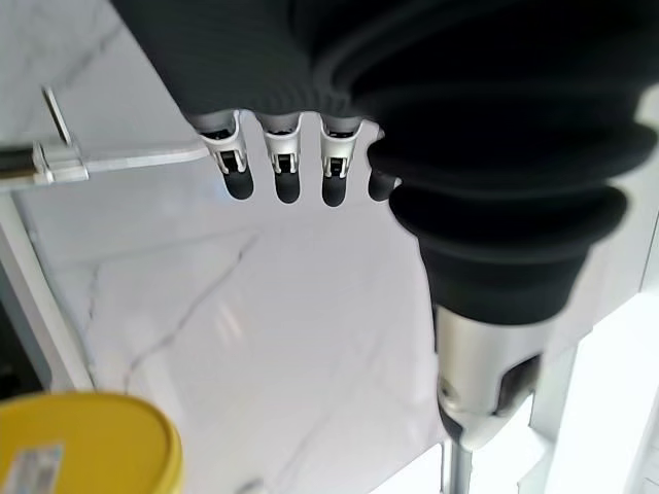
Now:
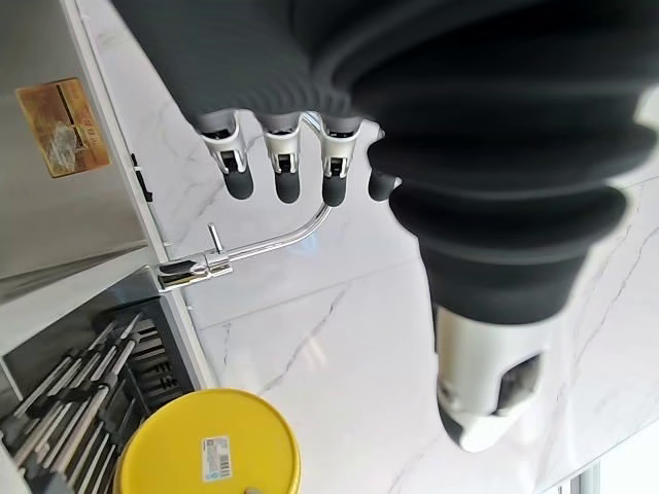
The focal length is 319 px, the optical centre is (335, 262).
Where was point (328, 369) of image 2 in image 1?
[232, 328]
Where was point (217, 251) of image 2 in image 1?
[63, 140]
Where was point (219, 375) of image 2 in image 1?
[83, 332]
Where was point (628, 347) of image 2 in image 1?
hidden
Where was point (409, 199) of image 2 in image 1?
on the gripper
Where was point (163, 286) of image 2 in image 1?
out of view
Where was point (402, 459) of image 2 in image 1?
[308, 424]
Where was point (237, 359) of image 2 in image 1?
[106, 312]
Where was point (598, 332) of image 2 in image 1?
hidden
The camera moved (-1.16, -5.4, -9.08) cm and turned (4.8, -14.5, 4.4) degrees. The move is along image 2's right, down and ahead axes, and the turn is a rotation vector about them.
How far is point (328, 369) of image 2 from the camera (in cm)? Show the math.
Same point in image 1: (232, 328)
Lens distortion: small
With the camera's turn undone = (232, 328) rotated by (-4.8, 14.5, -4.4) degrees = (321, 357)
Parallax in y = 357 - 369 = -12 px
Pixels from centre = 357 - 262 = 95 px
Depth = (focal length * move down - pixels from centre * move ahead) / parallax = (319 * (-5.4) - 95 * (-9.08)) / (-12) = (-1722.6 - (-862.6)) / (-12) = -860 / (-12) = 71.7 cm
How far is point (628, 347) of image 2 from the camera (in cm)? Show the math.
Same point in image 1: hidden, so can't triangulate
Depth: about 101.9 cm
